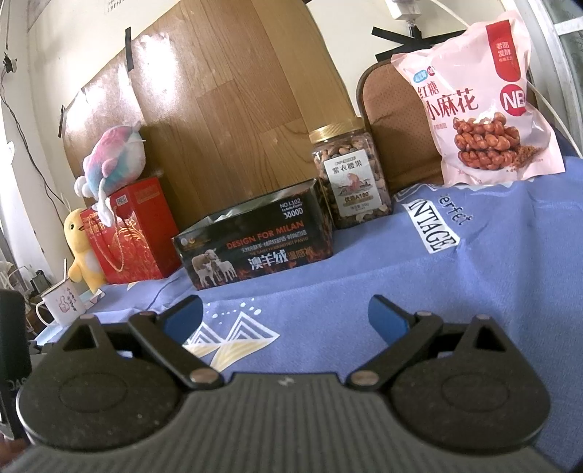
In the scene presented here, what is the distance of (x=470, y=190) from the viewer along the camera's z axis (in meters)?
0.28

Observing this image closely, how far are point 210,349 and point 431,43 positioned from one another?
0.55m

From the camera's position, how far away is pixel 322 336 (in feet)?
0.61

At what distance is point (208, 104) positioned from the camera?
461mm

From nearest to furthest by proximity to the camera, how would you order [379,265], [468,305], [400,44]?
[468,305]
[379,265]
[400,44]

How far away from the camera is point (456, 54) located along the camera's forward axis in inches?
9.84

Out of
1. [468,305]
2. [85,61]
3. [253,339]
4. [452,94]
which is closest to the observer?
[468,305]

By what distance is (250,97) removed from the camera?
0.44 m

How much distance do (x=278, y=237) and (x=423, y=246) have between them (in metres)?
0.16

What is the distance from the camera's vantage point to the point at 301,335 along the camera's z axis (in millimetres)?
197

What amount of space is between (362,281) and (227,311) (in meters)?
0.14

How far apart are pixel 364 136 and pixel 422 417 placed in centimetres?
36.8

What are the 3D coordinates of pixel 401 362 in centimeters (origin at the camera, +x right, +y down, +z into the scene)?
(3.1, 3.4, 6.1)

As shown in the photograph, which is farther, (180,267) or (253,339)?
(180,267)

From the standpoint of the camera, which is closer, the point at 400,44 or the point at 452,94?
the point at 452,94

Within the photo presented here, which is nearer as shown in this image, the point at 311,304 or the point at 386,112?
the point at 311,304

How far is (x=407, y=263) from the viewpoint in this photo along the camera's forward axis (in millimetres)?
222

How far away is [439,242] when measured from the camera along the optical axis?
0.765ft

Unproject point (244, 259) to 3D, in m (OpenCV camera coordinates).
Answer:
(-0.049, 0.033, 0.332)

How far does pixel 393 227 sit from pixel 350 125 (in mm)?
160

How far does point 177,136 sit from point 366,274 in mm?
462

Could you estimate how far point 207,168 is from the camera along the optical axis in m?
0.52

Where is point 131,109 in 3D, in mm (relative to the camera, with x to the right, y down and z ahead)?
(-346, -280, 499)
